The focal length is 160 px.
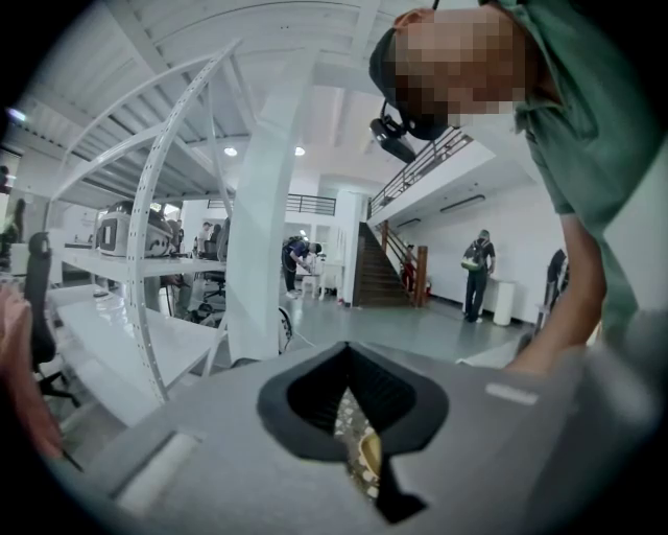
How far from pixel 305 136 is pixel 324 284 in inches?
215.69

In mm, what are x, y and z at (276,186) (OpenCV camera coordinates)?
(-309, -382, 677)

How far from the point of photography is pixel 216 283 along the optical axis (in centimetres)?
219.5

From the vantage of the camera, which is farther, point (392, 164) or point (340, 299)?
point (392, 164)

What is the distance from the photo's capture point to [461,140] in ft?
6.60

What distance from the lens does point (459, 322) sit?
214.5 cm

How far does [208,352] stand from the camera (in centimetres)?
56.9

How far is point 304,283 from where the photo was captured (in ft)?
10.16

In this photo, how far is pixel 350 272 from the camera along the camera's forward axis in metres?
2.74

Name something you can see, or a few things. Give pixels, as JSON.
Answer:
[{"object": "white rack", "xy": [137, 315]}]

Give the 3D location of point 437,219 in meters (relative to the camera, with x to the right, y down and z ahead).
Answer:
(2.722, -1.284, 3.884)

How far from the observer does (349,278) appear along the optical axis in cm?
274.4

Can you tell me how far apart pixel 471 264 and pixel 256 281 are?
2.88 m

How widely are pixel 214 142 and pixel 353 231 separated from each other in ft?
7.96

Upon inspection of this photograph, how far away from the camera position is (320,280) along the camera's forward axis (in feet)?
10.28

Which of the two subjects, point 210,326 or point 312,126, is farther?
point 312,126

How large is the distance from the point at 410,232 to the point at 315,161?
14.710 feet

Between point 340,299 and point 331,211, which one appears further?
point 331,211
